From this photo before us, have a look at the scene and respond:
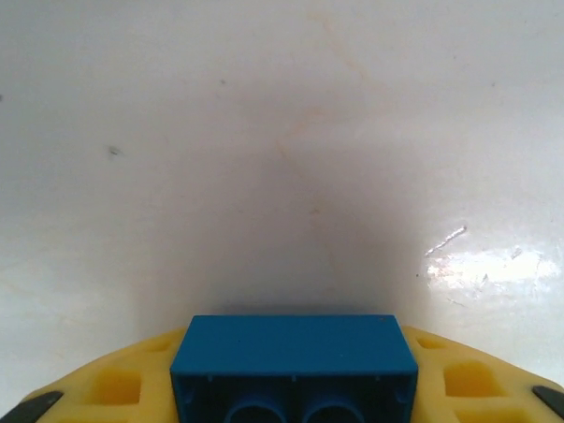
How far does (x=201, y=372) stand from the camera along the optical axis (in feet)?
0.23

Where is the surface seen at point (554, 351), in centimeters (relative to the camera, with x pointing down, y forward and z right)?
(3.8, 9.8, 7.4)

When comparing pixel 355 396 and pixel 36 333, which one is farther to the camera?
pixel 36 333

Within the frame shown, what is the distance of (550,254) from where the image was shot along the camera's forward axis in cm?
9.1

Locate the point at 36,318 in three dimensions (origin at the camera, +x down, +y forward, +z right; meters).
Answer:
(0.029, 0.102, -0.068)

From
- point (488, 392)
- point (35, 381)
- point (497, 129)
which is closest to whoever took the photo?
point (488, 392)

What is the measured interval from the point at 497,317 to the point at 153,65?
0.351ft

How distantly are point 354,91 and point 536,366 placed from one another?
90 mm

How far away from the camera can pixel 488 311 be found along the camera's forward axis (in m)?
0.10

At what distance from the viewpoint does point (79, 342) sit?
10.3cm

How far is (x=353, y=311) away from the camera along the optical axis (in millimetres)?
97

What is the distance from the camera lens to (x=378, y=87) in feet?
0.28

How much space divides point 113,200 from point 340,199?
0.06m

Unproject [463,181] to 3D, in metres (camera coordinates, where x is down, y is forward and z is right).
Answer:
(-0.007, 0.088, 0.044)

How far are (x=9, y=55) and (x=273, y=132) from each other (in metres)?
0.06

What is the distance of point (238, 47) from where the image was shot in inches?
3.27

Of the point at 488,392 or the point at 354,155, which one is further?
the point at 354,155

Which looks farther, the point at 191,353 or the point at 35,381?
the point at 35,381

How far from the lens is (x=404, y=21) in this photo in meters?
0.08

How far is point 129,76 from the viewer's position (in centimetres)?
8.6

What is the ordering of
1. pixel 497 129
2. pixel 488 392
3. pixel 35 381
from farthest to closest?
pixel 35 381
pixel 497 129
pixel 488 392

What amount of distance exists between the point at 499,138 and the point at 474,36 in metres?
0.02
